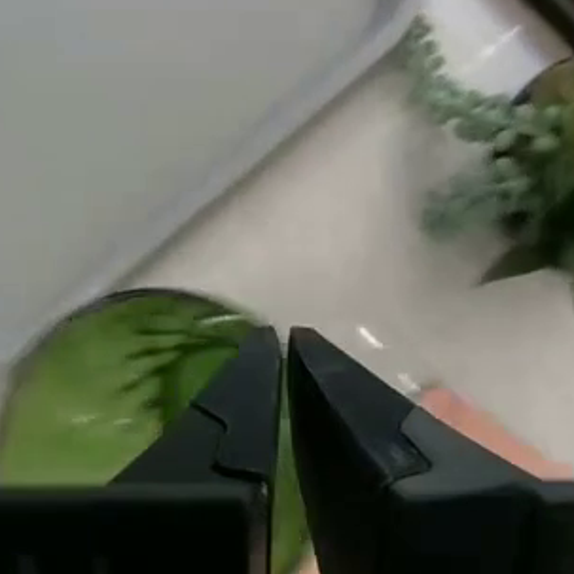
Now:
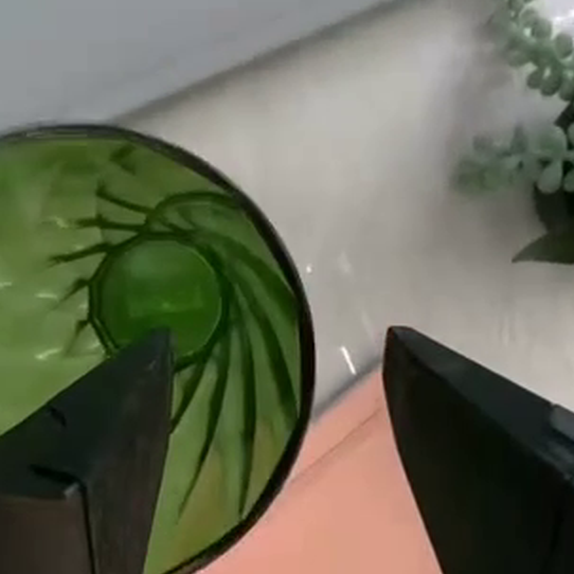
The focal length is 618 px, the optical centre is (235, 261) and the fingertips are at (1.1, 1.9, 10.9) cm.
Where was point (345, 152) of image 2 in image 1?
[332, 234]
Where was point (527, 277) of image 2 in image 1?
[526, 291]
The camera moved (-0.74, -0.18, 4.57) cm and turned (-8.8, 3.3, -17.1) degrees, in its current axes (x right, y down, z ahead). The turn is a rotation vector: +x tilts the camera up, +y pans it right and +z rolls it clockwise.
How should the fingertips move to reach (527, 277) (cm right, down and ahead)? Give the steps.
Same point in image 1: (526, 291)
Lens distortion: small
With the camera's turn undone = (526, 291) rotated by (8.8, -3.3, 17.1) degrees = (475, 274)
Parallax in x = 475 - 527 = -52 px
Pixels from centre = 475 - 235 = 240 px
Depth = (focal length * move right - pixels from centre * move ahead) / parallax = (618 * (-0.74) - 240 * 4.57) / (-52) = (-457.32 - 1096.8) / (-52) = -1554.12 / (-52) = 29.9 cm
Right of the camera = (x - centre x) * depth / focal length = (527 - 235) * 29.9 / 618 = 14.1 cm
Down from the camera = (y - centre y) * depth / focal length = (277 - 261) * 29.9 / 618 = 0.8 cm
Offset = (right, down, depth) - fingertips = (14.1, 0.8, 29.9) - (1.1, 1.9, 10.9) = (13.0, -1.1, 19.0) cm
Between the fingers? no
